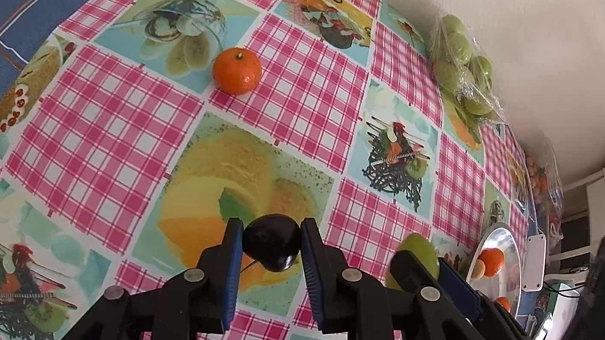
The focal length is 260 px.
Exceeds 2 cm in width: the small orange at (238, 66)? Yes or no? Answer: yes
